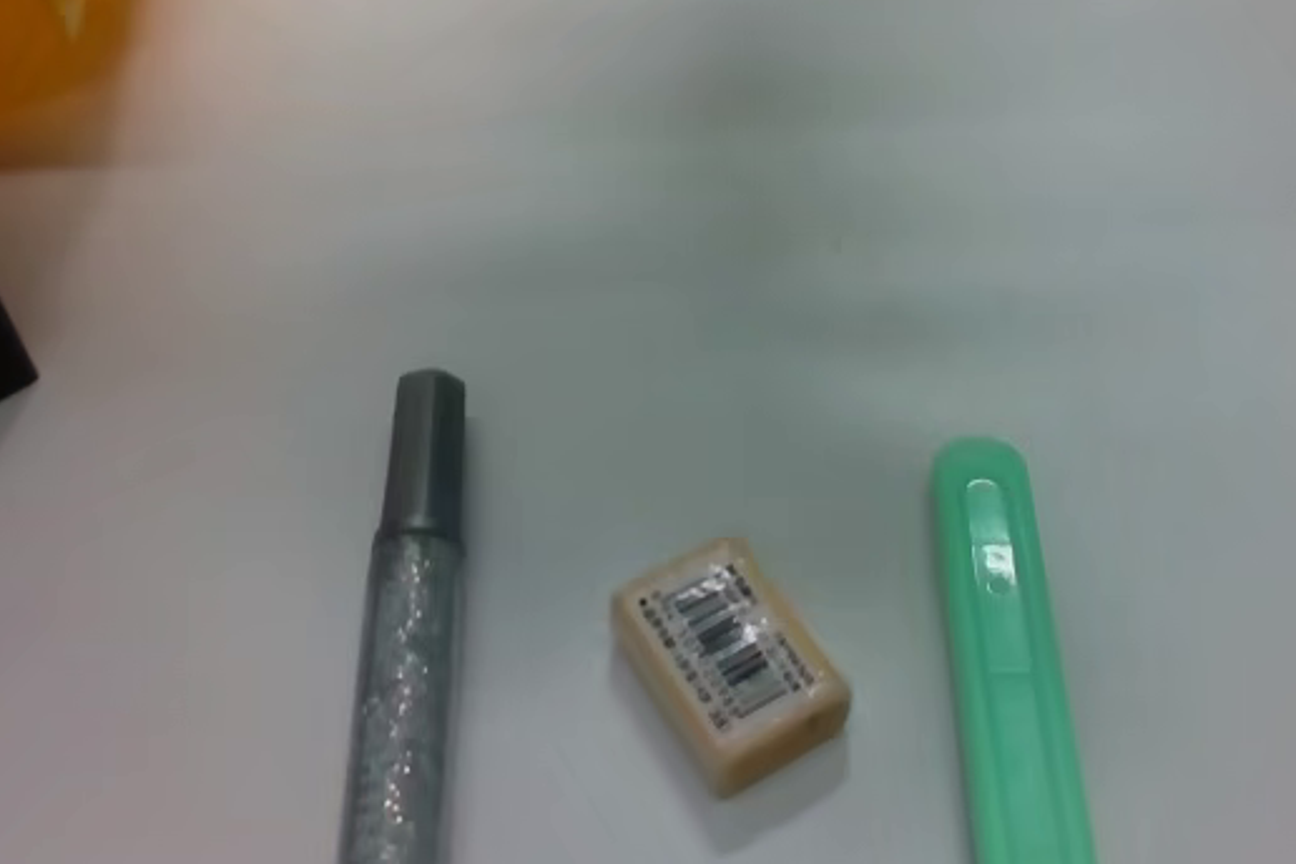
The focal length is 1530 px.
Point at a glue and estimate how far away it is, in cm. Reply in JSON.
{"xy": [395, 732], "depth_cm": 21.2}
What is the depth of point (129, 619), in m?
0.24
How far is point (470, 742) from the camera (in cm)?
22.5
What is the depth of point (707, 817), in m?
0.22
